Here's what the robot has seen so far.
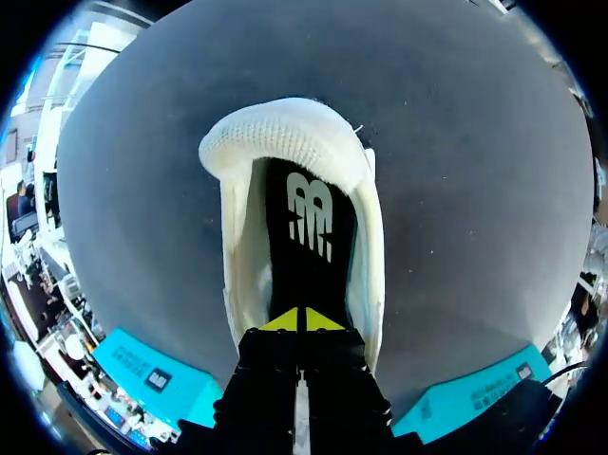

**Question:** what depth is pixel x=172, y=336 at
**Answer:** approximately 27.0 cm

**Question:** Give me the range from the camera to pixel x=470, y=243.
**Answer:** approximately 15.1 cm

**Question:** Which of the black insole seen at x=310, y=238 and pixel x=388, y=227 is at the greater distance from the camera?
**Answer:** pixel x=388, y=227

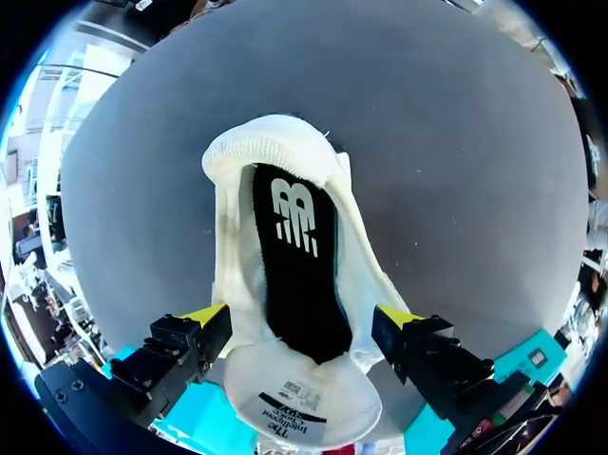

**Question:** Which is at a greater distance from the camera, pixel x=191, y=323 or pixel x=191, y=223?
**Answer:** pixel x=191, y=223

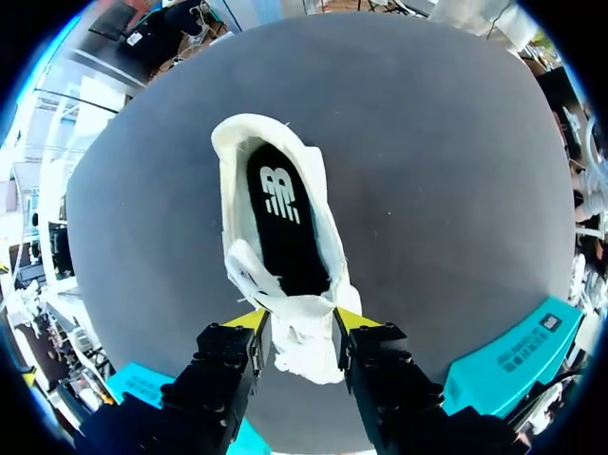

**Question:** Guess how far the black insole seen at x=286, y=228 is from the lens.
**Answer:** approximately 18.9 cm

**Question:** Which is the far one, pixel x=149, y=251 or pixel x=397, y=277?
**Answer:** pixel x=149, y=251

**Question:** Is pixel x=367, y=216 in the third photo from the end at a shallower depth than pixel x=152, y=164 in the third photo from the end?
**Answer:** yep

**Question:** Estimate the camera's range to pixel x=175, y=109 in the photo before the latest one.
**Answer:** approximately 17.7 cm

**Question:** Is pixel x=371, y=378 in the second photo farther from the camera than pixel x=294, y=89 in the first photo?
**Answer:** yep

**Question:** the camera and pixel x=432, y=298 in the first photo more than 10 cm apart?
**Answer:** yep

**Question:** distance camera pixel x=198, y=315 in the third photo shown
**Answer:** approximately 26.1 cm

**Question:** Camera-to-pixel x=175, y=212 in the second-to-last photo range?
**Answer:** approximately 20.7 cm

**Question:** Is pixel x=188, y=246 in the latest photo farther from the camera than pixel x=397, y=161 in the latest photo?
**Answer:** yep

